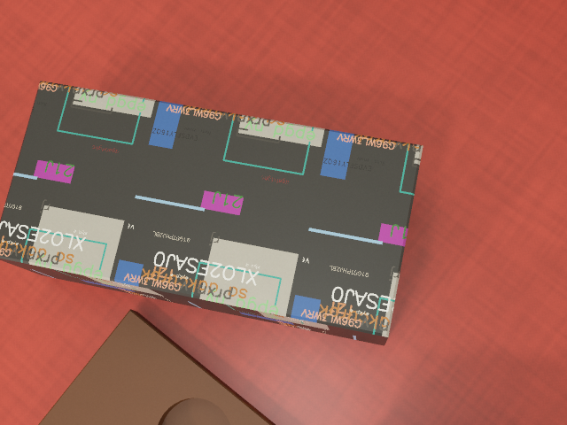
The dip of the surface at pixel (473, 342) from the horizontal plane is 0 degrees.
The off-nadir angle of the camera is 14 degrees.
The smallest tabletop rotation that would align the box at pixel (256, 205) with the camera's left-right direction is 12 degrees.
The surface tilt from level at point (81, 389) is 0 degrees.
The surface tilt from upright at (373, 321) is 90 degrees.
